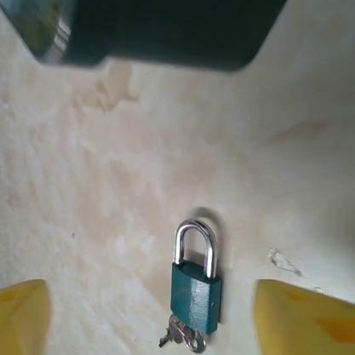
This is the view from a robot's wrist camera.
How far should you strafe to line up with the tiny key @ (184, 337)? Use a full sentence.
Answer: To be in line with the tiny key @ (184, 337), the fingertips should slide 1.6 centimeters to the right.
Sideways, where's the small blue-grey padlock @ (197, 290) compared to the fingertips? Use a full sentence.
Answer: The TCP must translate sideways to align with the small blue-grey padlock @ (197, 290), by 2.0 centimeters to the right.
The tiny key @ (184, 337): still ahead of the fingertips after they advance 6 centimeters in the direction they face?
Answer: No
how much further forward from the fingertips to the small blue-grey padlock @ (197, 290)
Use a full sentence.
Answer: Projected onto the approach axis, the distance from the fingertips to the small blue-grey padlock @ (197, 290) comes to 3.9 centimeters.
